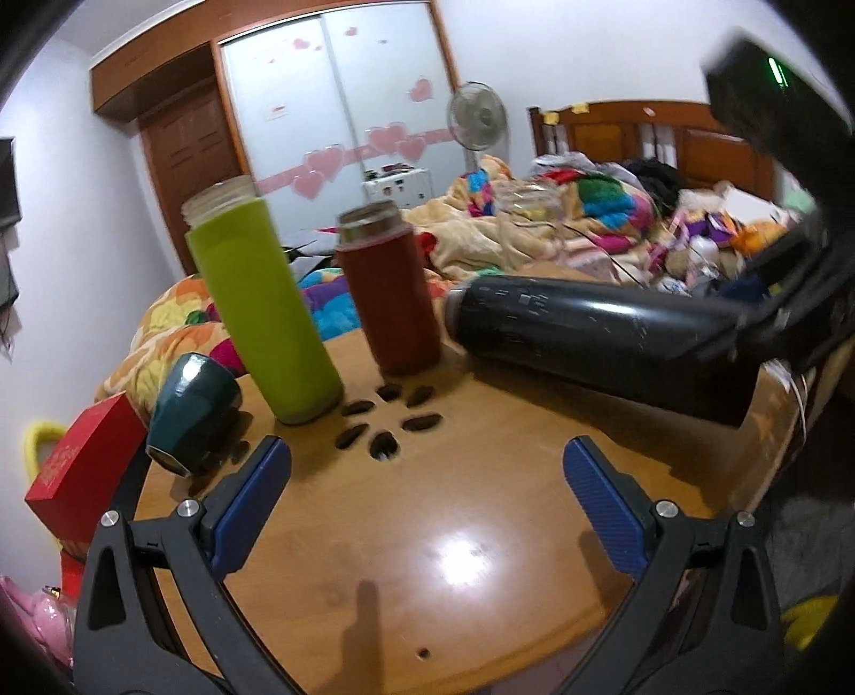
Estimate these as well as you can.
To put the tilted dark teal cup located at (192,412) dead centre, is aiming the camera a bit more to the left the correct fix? yes
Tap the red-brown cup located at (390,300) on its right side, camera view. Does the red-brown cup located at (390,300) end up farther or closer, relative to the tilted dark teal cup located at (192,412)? closer
